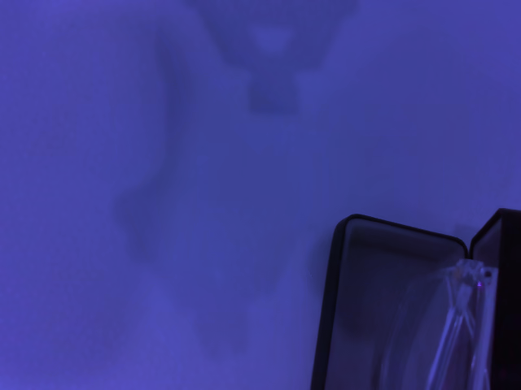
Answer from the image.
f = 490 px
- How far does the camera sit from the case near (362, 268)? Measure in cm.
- Roughly 24.8 cm
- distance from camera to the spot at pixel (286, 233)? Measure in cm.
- Roughly 25.1 cm
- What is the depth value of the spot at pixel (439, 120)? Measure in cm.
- Roughly 28.2 cm
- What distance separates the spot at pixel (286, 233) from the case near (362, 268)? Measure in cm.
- Roughly 4.2 cm
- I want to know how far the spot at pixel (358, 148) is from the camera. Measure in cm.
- Roughly 26.9 cm
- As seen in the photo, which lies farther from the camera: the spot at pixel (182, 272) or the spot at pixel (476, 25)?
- The spot at pixel (476, 25)
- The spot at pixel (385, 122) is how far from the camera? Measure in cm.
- Roughly 27.5 cm
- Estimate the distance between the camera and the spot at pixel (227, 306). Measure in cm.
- Roughly 23.7 cm
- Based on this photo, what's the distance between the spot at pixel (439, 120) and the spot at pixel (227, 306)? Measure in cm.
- Roughly 15.9 cm
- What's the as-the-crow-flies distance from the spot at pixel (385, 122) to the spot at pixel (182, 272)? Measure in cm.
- Roughly 13.8 cm
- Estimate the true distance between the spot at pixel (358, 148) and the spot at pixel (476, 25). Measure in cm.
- Roughly 11.5 cm
